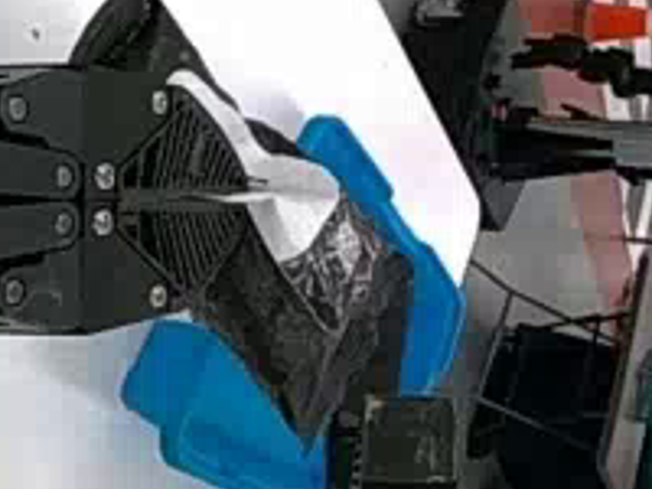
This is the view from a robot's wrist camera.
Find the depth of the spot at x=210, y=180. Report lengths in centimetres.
17.1 cm.
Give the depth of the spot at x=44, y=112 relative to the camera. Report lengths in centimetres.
14.2 cm.
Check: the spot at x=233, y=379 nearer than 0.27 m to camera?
No.
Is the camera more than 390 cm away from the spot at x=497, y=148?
No.
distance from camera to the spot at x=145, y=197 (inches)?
6.3 in.
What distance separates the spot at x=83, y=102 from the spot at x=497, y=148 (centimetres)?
196.2 cm.
